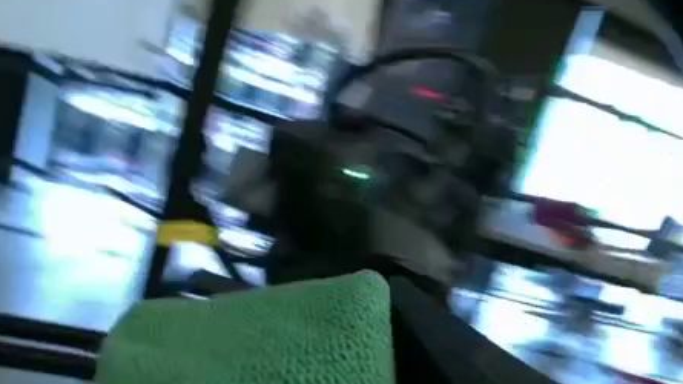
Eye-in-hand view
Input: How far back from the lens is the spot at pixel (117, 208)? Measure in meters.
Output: Around 2.918m
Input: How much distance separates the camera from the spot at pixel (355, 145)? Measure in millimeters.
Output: Around 305mm
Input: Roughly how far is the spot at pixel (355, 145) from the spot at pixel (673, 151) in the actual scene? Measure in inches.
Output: Around 168.0in
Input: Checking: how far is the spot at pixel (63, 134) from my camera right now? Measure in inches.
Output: Around 110.2in
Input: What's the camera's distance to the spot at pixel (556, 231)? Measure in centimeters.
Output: Around 234.3cm
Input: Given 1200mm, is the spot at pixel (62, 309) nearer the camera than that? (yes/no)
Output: No
